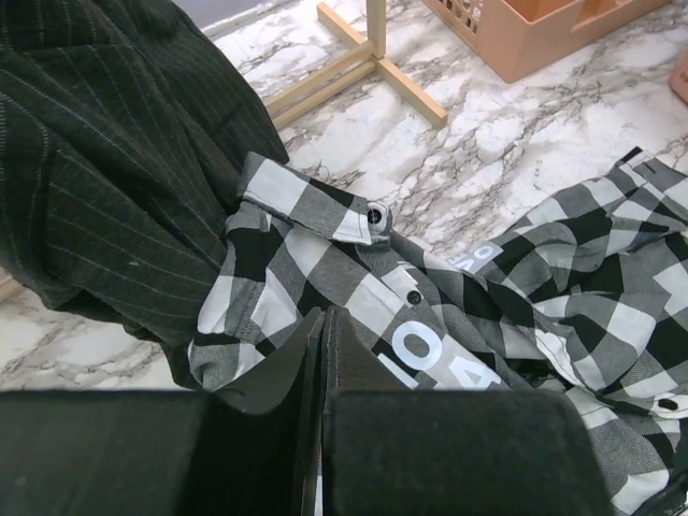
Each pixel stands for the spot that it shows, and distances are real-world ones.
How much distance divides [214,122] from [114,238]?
33.2cm

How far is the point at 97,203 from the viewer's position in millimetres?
170

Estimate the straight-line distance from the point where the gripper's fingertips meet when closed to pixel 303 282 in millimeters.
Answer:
168

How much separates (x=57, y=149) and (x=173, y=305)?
0.337ft

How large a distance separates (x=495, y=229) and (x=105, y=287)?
15.54 inches

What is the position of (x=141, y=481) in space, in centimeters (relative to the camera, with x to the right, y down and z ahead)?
(-1.5, 1.5, 2.9)

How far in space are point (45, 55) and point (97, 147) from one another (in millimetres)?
38

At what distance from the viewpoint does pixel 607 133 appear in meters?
0.507

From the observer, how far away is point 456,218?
47.8 cm

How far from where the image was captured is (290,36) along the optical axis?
618mm

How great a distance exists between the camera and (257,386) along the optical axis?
0.079 metres

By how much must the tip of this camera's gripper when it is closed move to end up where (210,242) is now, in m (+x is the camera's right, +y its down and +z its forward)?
(-0.070, -0.030, 0.086)

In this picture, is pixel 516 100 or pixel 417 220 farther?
pixel 516 100

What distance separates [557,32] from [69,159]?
55.6cm

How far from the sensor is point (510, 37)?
502mm

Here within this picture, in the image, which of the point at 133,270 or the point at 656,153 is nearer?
the point at 133,270

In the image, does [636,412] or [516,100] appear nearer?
[636,412]

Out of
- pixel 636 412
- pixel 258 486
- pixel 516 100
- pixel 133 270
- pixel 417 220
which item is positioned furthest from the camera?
pixel 516 100

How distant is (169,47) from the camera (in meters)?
0.453

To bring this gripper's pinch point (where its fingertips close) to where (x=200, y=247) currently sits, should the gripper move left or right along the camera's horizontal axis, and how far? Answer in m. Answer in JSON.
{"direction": "left", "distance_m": 0.074}

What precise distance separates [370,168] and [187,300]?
1.091 feet

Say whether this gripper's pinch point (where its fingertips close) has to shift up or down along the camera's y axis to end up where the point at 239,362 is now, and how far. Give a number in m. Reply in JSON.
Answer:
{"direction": "down", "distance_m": 0.043}

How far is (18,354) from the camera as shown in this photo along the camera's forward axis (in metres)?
0.455

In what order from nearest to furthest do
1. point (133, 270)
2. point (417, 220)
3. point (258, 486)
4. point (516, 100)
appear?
point (258, 486) → point (133, 270) → point (417, 220) → point (516, 100)

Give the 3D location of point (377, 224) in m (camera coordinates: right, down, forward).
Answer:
(0.025, -0.033, 0.353)

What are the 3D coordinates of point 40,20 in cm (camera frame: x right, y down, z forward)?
(-11.6, -9.2, 15.8)

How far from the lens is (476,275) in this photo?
361mm
